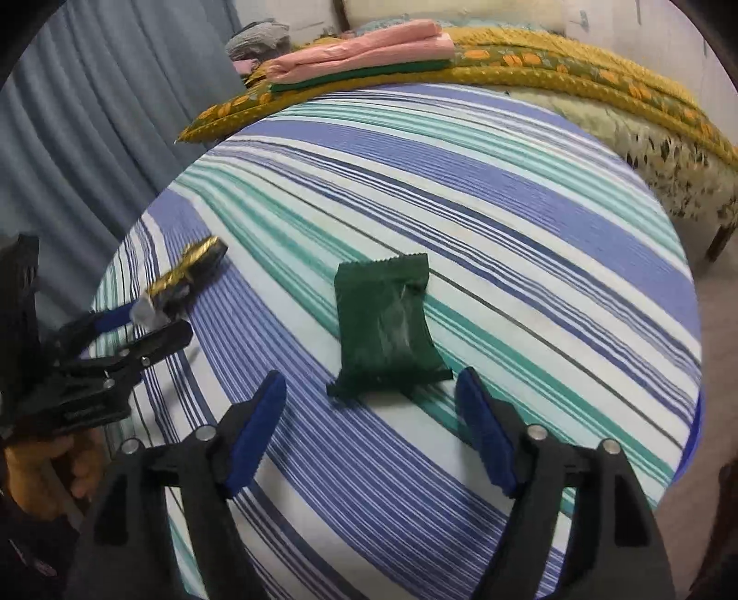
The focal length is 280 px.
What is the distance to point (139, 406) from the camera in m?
0.147

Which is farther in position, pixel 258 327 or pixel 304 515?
pixel 258 327

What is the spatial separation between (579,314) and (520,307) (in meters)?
0.036

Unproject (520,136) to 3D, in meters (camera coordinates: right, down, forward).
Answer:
(0.158, -0.175, 0.225)

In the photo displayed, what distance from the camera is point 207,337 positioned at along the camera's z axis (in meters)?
0.167

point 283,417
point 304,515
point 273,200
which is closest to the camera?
point 304,515

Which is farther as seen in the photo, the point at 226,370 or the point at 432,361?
the point at 226,370

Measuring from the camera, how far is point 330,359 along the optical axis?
142 millimetres

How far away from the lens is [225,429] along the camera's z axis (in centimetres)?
7.4

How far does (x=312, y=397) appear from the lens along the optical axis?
0.436 ft

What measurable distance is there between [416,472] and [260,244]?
0.186m

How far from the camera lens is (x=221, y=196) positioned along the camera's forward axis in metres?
0.272

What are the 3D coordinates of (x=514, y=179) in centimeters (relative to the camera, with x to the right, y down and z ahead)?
(11.6, -10.0, 18.8)

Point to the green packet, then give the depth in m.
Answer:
(388, 323), 0.125 m

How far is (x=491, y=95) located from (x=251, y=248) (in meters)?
0.388

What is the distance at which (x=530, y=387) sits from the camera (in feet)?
0.369

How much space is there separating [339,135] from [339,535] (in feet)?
1.178

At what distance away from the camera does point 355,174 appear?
22.9cm
